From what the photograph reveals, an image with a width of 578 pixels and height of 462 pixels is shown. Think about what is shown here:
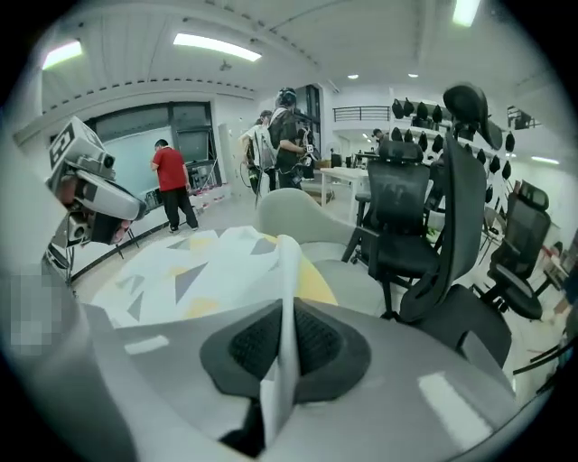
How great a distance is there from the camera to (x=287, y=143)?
1.129m

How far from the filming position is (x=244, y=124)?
2.593 meters

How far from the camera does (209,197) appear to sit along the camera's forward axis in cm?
269.6

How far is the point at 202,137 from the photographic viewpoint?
2.617m

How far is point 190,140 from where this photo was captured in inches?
94.86

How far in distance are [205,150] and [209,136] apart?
35.3 cm

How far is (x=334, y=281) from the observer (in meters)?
0.555

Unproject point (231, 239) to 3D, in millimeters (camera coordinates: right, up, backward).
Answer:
(-152, -22, -355)

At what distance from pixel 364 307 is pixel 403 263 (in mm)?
329

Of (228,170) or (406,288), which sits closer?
(406,288)

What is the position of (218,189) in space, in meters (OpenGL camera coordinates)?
(-1.593, 0.981, -2.859)

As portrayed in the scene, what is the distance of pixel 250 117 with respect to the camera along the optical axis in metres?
3.015

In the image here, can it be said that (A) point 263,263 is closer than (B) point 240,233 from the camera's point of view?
Yes

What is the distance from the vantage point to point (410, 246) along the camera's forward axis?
2.243 ft

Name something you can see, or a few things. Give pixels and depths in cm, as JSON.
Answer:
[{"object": "red shirt", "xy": [169, 185], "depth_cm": 155.9}, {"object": "pale shell chair", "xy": [298, 212], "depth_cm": 61.9}]

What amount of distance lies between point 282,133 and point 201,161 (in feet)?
9.400

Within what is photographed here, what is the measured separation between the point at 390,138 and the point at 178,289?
2462mm

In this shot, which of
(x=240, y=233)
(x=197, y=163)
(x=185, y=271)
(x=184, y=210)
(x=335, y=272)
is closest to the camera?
(x=185, y=271)
